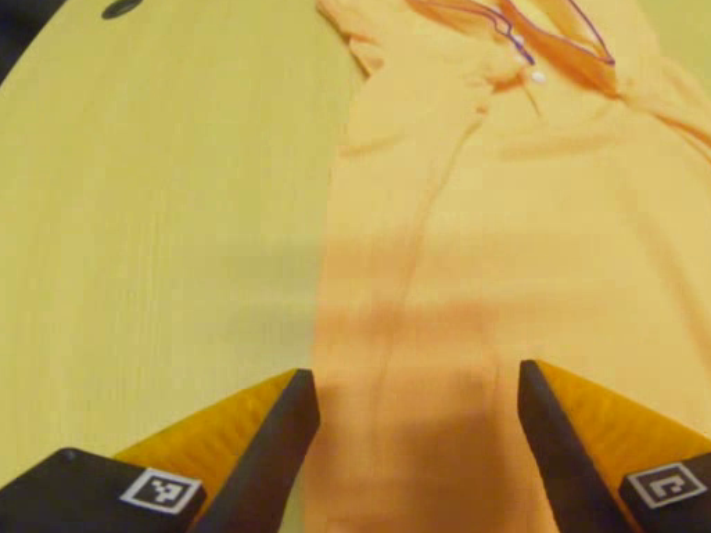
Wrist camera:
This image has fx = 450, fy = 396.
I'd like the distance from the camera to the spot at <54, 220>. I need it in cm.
27.1 cm
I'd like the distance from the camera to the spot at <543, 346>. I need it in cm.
19.5 cm
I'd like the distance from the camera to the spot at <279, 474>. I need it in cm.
11.2 cm
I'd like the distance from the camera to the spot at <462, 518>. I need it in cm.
16.8 cm
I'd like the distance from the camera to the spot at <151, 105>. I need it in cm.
30.6 cm
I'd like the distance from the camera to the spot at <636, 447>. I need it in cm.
8.6 cm
